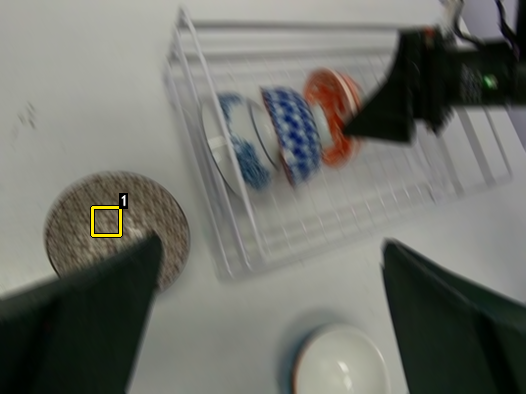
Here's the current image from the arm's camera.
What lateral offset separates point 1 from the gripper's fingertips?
left by 17.4 cm
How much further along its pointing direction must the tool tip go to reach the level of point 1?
14.3 cm
